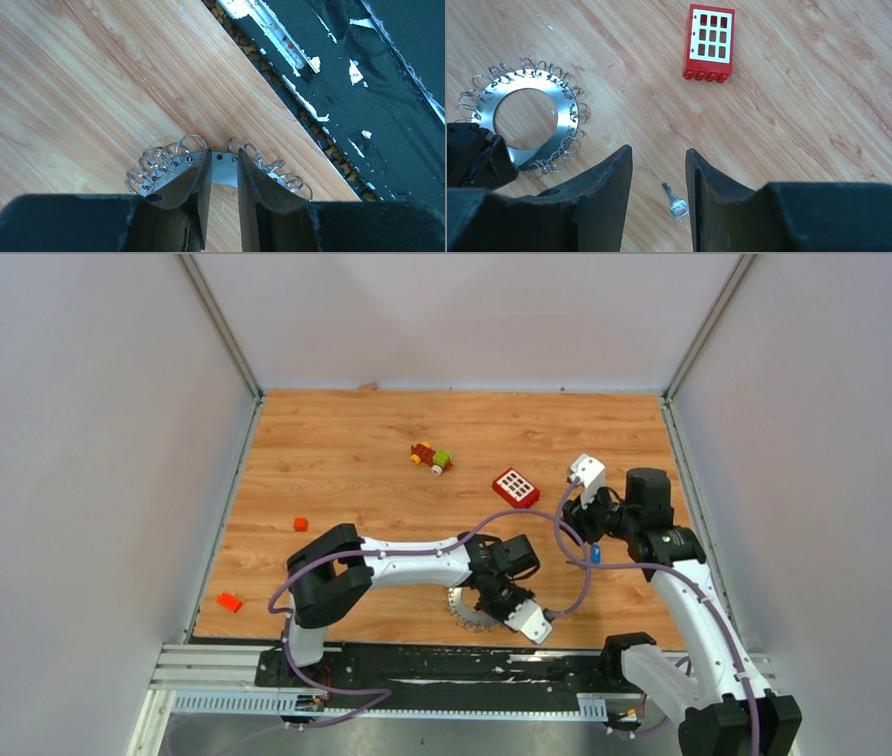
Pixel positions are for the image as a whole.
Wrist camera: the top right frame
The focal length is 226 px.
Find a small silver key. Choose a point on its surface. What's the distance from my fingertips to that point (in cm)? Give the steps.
Where the fingertips would meet: pixel (658, 152), depth: about 14.9 cm
Small silver key: pixel (676, 202), depth: about 30.7 cm
Forward = object depth - fingertip depth = 30.7 - 14.9 = 15.8 cm
Right of the fingertips: about 1.9 cm
Down from the fingertips: about 8.8 cm
Total distance = sqrt(forward^2 + right^2 + down^2) = sqrt(15.8^2 + 1.9^2 + 8.8^2) = 18.2 cm
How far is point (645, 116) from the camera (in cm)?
31.9
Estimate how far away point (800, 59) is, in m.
0.348
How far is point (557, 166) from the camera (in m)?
0.302
